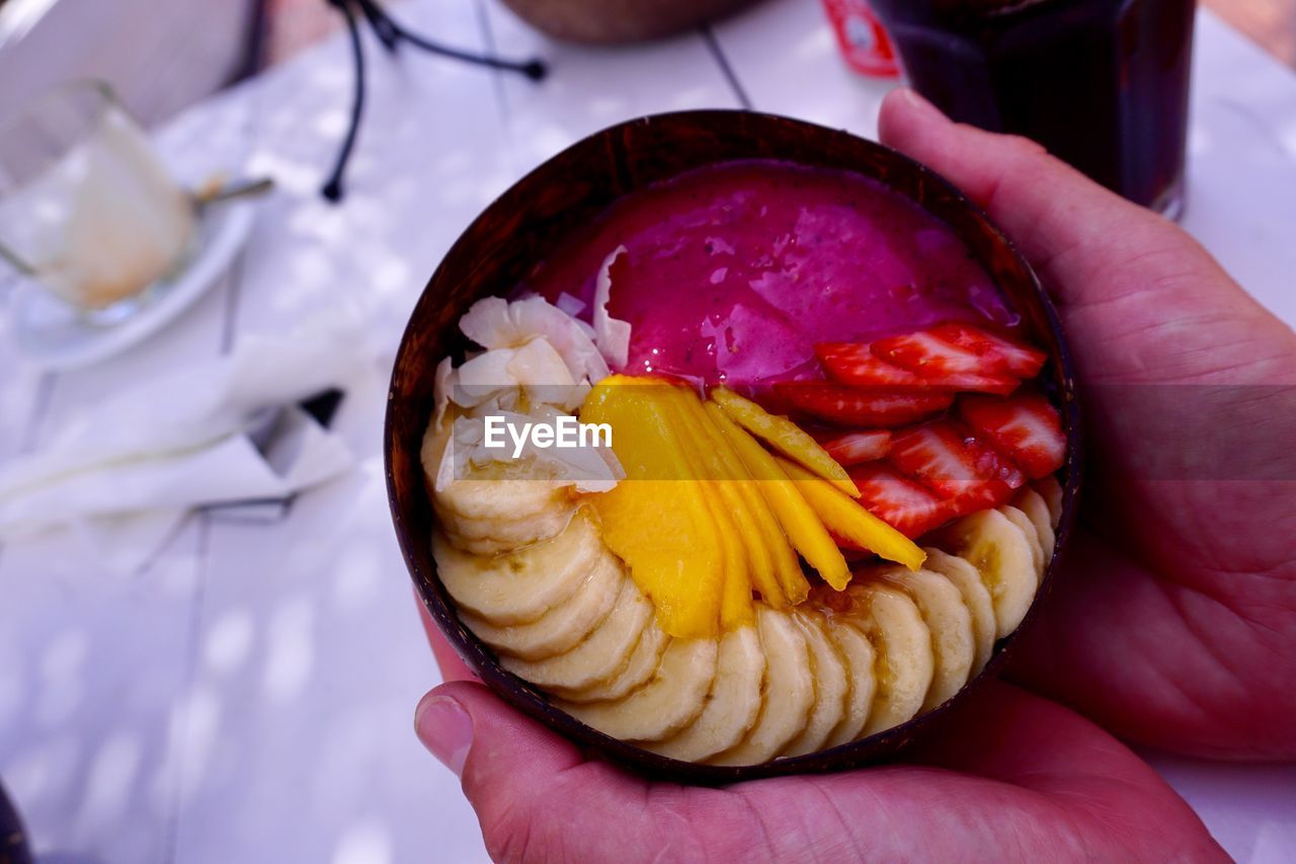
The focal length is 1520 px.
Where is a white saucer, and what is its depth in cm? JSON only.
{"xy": [167, 300], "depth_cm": 48.7}
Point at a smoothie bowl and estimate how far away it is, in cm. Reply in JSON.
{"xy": [734, 444], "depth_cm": 29.3}
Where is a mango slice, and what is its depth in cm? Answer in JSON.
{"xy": [658, 509], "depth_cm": 28.4}
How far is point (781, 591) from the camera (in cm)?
28.3
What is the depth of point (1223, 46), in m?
0.452
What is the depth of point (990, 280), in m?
0.315
